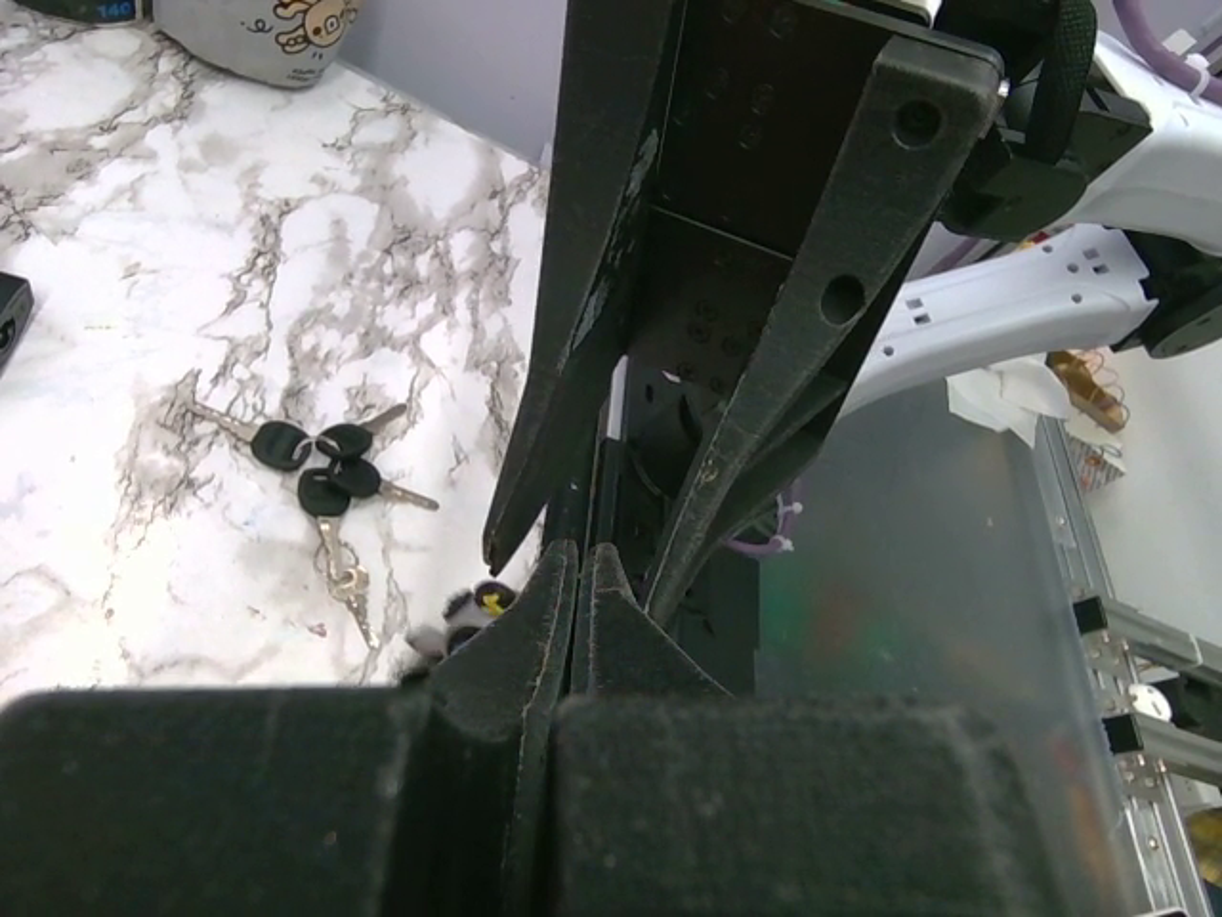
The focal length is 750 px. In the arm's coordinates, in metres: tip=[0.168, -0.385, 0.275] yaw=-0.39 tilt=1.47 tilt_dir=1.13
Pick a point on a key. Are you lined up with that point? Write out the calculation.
Key: at (354, 476)
Going straight down, the gripper lands at: (333, 784)
Offset right in the image ~ -0.022 m (measured parallel to the ground, though from here the point appears right of the landing spot)
Offset up in the image ~ 0.151 m
Image right, in the arm's axes = (cos(yaw), sin(yaw)) = (cos(-0.39), sin(-0.39)) = (0.925, -0.380)
Image up, in the arm's axes = (-sin(yaw), cos(yaw)) = (0.380, 0.925)
Move = offset right * image right + offset up * image up = -0.022 * (0.925, -0.380) + 0.151 * (0.380, 0.925) = (0.037, 0.148) m
Goal = tip + move = (0.168, -0.385) + (0.037, 0.148) = (0.205, -0.237) m
Length of the move = sqrt(0.037**2 + 0.148**2) = 0.153 m
Lined up (within 0.02 m)? 0.153 >= 0.02, so no
